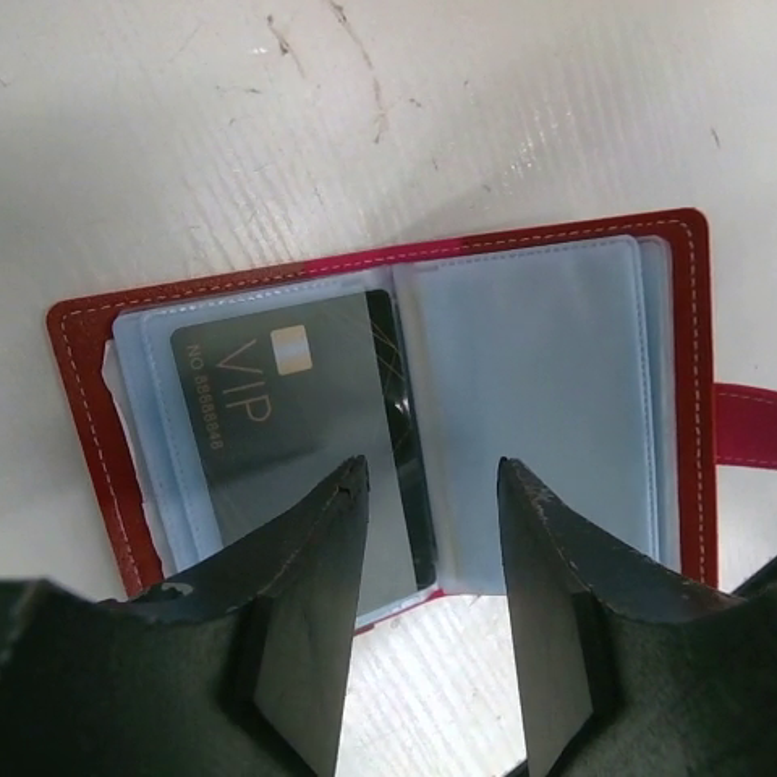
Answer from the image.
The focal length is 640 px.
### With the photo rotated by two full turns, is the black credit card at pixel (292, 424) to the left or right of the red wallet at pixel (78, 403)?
Right

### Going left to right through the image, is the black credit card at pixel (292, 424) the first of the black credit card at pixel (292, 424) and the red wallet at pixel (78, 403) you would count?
No

